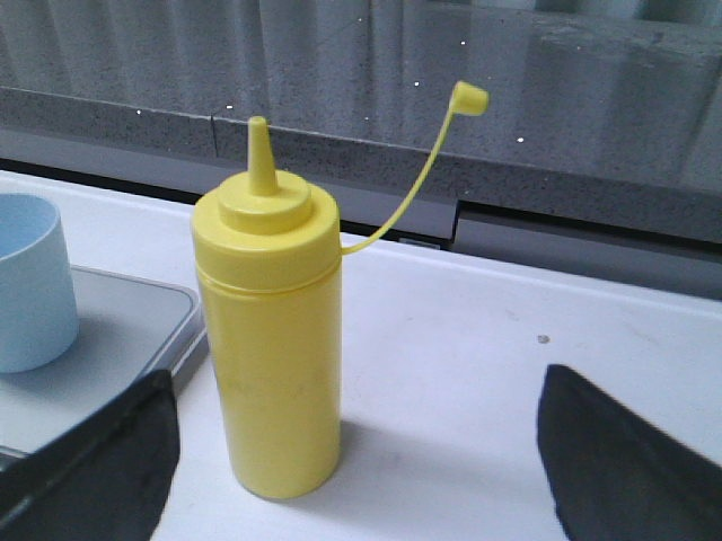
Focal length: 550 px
Question: From the spot where the gripper fingertips meet, where is the bottle? I want three numbers in centimeters, along the camera axes x right, y down, z forward.
Answer: (-3.8, -4.3, 9.9)

Question: Vector, fingertips to the light blue cup, camera axes x right, y down, z forward, centimeters.
Answer: (-17.4, -0.2, 18.4)

